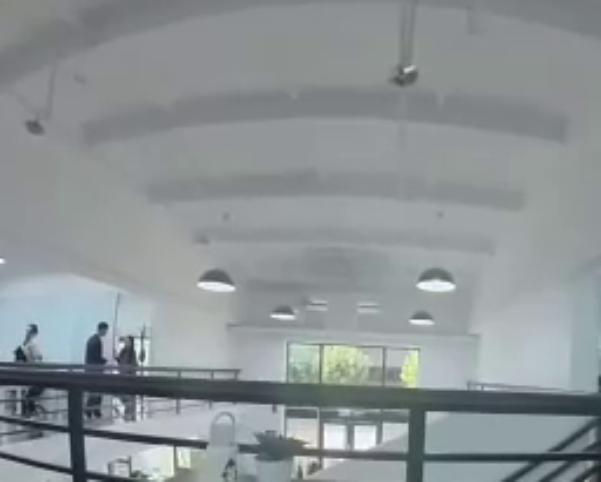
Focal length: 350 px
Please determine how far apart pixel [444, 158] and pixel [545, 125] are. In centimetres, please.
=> roughly 115.3 centimetres
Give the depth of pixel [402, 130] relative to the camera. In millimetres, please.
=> Pixel [402, 130] sits about 3716 millimetres away.
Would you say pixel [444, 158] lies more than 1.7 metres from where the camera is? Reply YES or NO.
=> YES
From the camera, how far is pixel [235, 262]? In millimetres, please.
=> The depth is 6639 millimetres.
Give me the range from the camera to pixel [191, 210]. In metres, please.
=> 5.673 metres from the camera.
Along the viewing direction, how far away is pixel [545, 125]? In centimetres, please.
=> It's 313.1 centimetres away.
